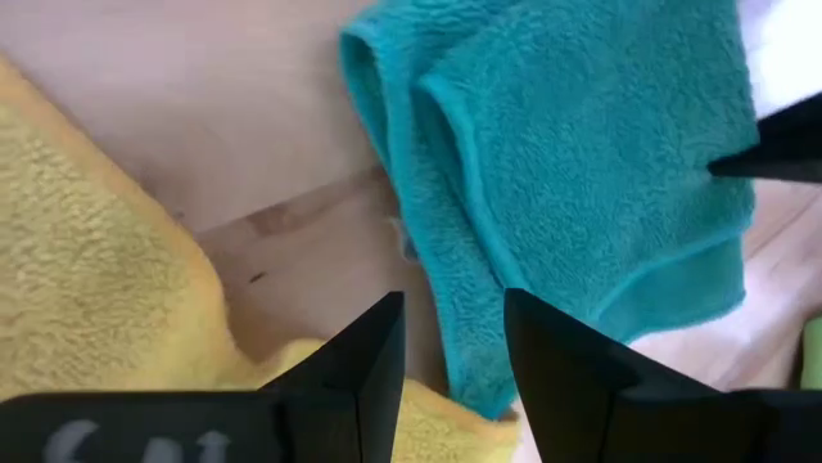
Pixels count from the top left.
The sideways and vertical offset from the gripper's axis to the teal towel at (552, 109) is 0.04 metres right and 0.05 metres up.
The side-to-side move that centers the gripper on the yellow towel at (112, 309) is 0.08 metres left.
Along where the gripper points, the separation between its tips and the teal towel at (552, 109) is 0.05 metres.
